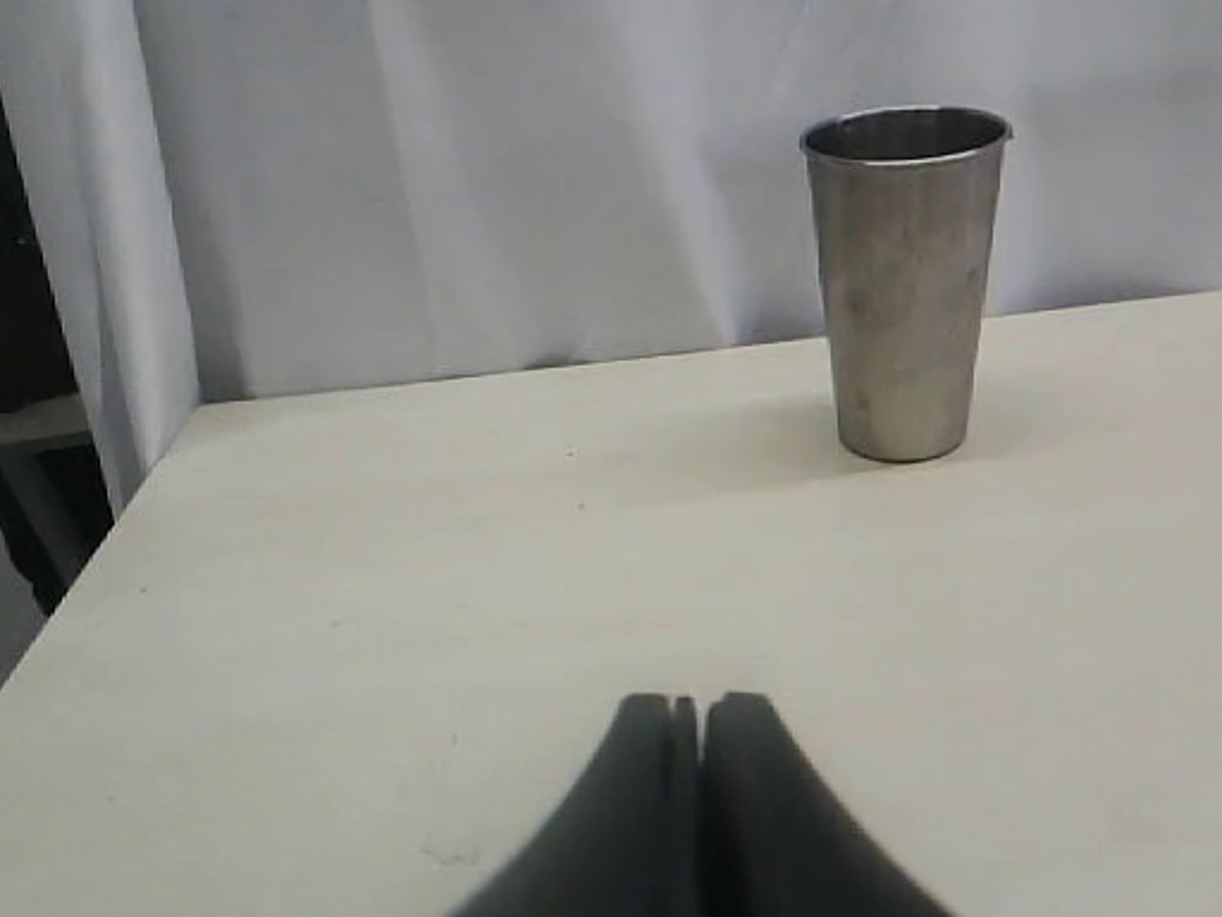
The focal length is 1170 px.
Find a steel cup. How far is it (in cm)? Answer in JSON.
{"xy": [908, 280], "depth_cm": 49.5}
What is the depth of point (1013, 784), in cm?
36.9
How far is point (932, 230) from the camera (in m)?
0.483
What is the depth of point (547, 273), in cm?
66.0
